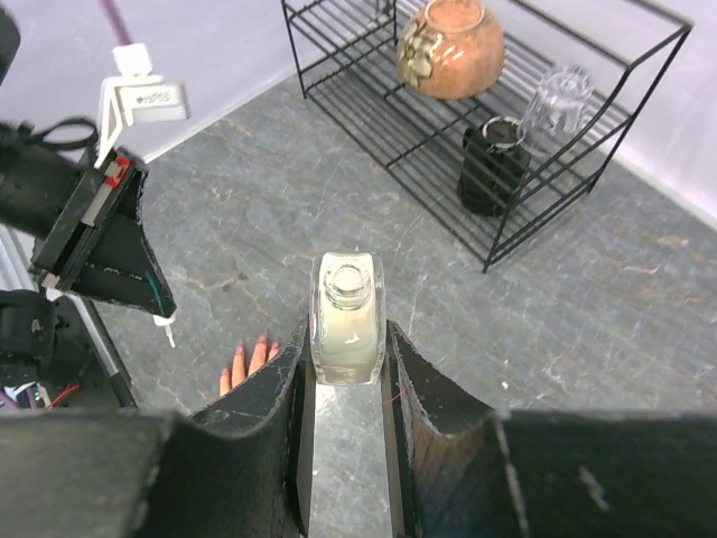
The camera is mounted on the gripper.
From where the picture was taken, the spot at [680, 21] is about 15.8 inches away.
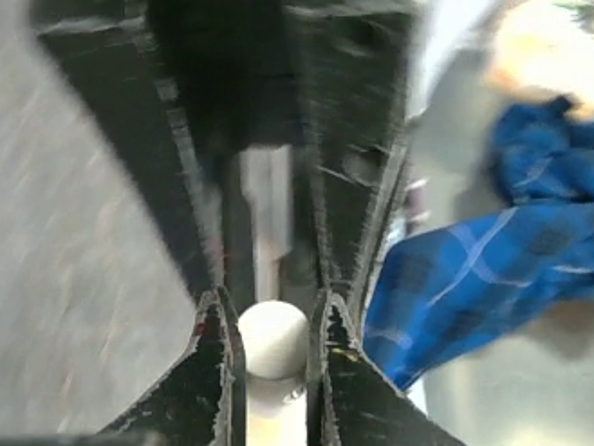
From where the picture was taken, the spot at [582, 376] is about 27.2 inches away.
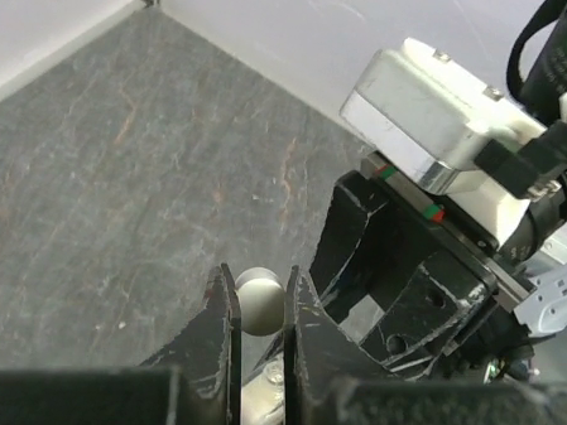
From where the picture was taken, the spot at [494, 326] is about 23.7 inches away.
